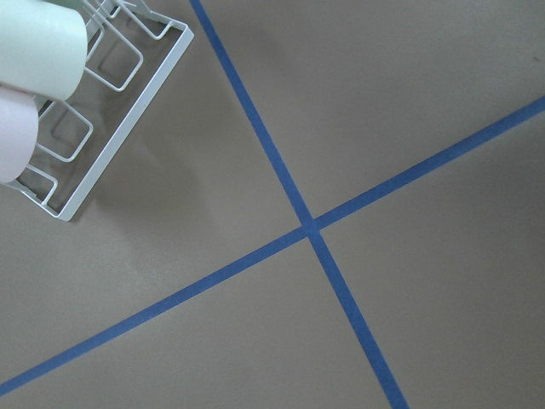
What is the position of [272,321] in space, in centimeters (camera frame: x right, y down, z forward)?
(0.0, 8.5, 29.4)

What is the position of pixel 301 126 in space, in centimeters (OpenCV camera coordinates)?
(2.4, -6.8, 33.3)

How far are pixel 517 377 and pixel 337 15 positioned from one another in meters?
0.311

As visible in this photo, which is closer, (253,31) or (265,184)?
(265,184)

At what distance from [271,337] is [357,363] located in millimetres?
63

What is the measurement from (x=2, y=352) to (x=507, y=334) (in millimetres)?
415

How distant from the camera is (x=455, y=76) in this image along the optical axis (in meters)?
0.305

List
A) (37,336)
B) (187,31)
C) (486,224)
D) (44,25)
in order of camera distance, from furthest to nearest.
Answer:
1. (187,31)
2. (37,336)
3. (44,25)
4. (486,224)

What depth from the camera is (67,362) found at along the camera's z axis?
0.337 meters

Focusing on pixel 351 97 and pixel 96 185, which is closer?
pixel 351 97

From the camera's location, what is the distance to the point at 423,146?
29.7 cm

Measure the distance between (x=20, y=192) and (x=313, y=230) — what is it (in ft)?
1.039

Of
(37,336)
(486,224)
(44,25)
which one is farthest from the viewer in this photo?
(37,336)

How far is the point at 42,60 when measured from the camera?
11.49 inches

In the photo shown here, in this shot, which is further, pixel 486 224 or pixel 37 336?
pixel 37 336

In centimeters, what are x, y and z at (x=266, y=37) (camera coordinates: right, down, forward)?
(-0.6, -15.8, 37.2)

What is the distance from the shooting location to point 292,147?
1.082 ft

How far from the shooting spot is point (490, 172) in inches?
10.90

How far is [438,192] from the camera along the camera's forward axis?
0.284 meters

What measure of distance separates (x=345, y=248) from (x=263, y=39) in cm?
21.3

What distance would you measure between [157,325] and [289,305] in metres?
0.111

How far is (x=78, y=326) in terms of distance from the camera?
0.344 metres

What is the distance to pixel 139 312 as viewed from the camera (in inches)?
12.97
